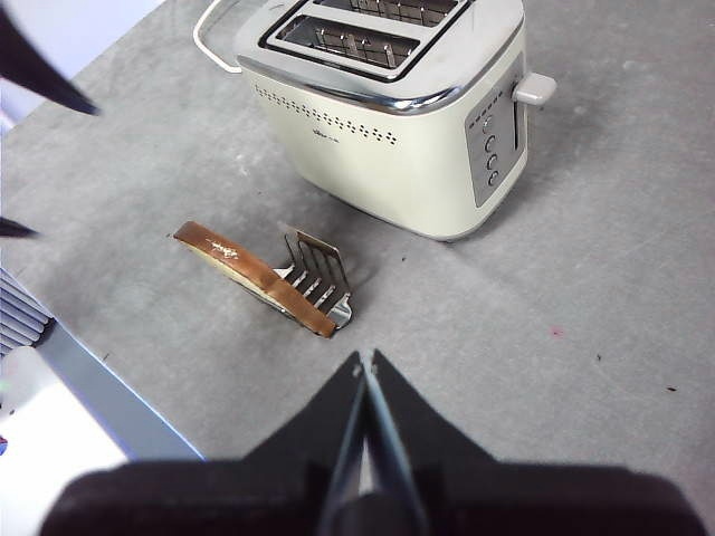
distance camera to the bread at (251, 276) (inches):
14.7
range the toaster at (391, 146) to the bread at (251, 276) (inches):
5.8
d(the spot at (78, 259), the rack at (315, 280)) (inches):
12.8
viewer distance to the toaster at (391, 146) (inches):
15.6
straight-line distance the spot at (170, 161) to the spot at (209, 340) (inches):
12.0
